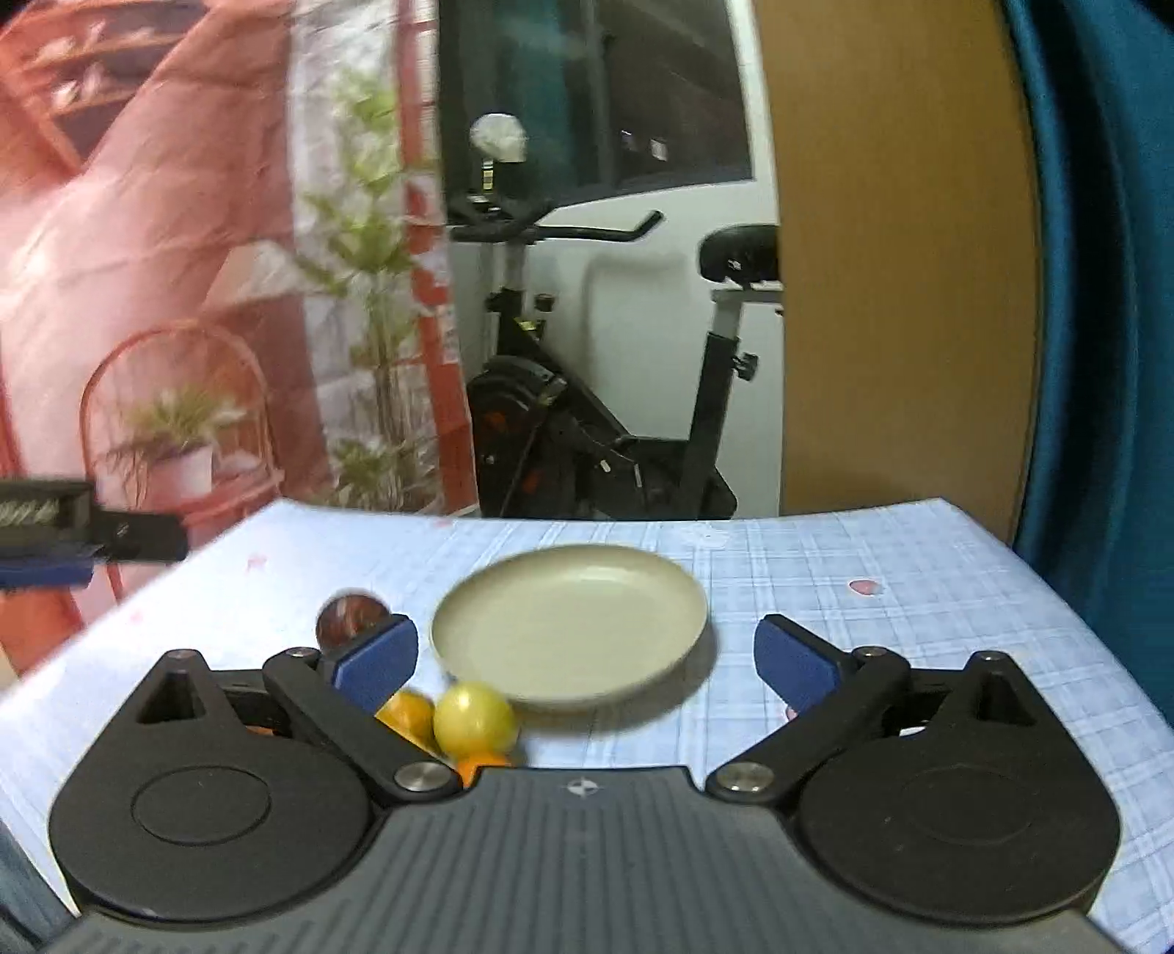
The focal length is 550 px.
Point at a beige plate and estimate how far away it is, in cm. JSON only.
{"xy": [564, 627], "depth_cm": 39.8}
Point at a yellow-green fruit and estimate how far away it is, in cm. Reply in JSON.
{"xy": [475, 720], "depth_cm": 26.4}
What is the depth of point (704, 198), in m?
1.207
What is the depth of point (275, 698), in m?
0.074
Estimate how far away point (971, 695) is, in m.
0.062
